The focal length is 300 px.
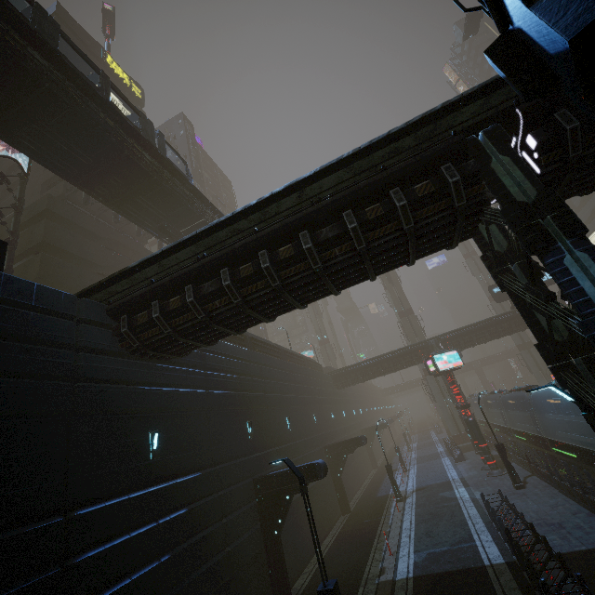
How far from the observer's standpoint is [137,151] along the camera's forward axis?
17750 mm

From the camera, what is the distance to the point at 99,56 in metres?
36.3

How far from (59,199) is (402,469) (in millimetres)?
41705

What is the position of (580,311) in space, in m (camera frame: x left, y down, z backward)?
(-5.79, 0.29, -6.08)

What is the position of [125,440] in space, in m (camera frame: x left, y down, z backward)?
(5.41, 4.50, -9.39)

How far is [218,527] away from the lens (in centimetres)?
1120

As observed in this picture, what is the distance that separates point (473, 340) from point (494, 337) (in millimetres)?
2161

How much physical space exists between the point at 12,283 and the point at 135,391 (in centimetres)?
470

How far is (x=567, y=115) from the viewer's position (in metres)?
6.83

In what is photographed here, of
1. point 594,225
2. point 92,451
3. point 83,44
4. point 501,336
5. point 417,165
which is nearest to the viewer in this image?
point 417,165

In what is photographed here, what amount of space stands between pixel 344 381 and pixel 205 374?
2519cm

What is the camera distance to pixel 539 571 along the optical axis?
8.57m

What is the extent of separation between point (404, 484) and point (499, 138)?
28.4 m

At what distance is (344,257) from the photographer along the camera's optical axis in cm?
849

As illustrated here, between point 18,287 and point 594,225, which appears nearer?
point 18,287

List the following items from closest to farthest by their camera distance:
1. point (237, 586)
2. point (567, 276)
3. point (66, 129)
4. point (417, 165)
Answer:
point (567, 276) → point (417, 165) → point (237, 586) → point (66, 129)

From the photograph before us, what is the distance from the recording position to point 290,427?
20969 millimetres

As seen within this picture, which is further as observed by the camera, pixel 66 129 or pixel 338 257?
pixel 66 129

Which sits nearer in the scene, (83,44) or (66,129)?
(66,129)

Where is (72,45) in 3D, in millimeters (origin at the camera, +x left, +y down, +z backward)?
(11669, -13065, -15398)

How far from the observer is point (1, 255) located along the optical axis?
8430mm

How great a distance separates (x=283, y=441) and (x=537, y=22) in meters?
20.5

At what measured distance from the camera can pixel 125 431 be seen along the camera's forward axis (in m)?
9.47
